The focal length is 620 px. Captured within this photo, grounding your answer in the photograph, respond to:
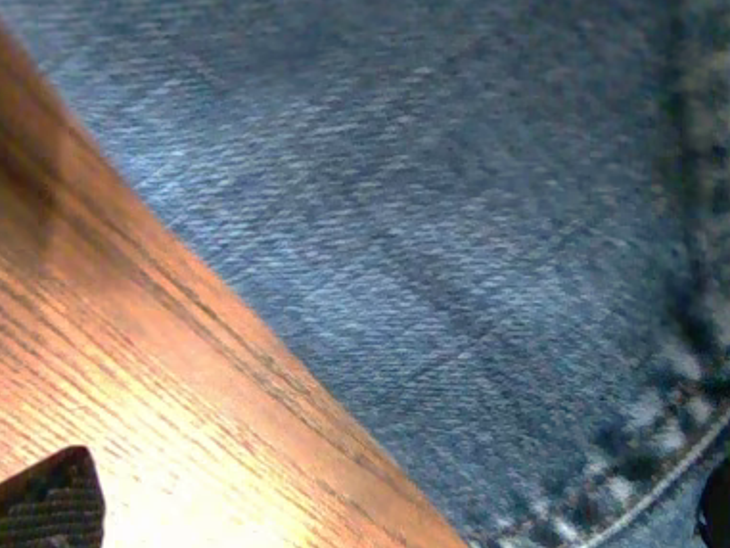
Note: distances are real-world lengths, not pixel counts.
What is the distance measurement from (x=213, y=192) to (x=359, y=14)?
0.028 meters

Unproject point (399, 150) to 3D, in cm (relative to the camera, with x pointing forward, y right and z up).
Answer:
(7.3, 0.4, 1.5)

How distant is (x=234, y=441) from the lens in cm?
13.7

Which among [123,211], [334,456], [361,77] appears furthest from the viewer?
[334,456]

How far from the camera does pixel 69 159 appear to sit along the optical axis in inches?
4.27

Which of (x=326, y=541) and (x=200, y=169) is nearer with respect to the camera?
(x=200, y=169)

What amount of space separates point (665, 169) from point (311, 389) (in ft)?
0.291

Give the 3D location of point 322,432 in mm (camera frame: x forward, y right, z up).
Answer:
(143, -9, -36)

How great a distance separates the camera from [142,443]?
0.131 meters

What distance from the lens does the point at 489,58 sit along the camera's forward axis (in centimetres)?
6.8

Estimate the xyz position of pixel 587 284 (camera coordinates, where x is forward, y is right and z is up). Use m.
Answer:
(0.080, 0.029, -0.001)

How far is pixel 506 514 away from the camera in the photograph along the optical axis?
0.092 meters

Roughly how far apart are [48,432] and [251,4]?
9.7cm

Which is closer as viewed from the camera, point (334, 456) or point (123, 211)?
point (123, 211)

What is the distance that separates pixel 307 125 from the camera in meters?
0.071

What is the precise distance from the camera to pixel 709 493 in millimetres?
91

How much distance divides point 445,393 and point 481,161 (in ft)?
0.107

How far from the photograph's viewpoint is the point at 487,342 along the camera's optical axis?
0.082 metres

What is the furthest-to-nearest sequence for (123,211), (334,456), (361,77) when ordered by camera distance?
(334,456) → (123,211) → (361,77)

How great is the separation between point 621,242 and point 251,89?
1.93 inches

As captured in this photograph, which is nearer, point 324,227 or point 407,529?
point 324,227

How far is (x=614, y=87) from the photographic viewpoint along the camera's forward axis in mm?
71
